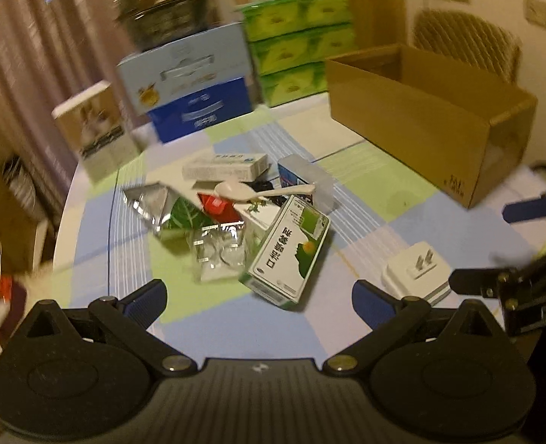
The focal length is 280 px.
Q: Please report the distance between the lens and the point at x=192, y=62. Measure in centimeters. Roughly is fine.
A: Roughly 50 centimeters from the viewpoint.
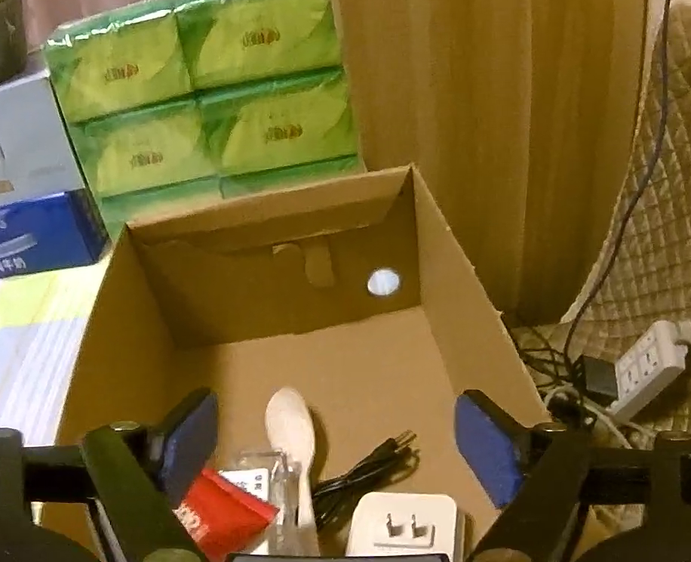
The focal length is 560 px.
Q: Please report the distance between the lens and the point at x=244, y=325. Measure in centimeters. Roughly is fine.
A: Roughly 45 centimeters from the viewpoint.
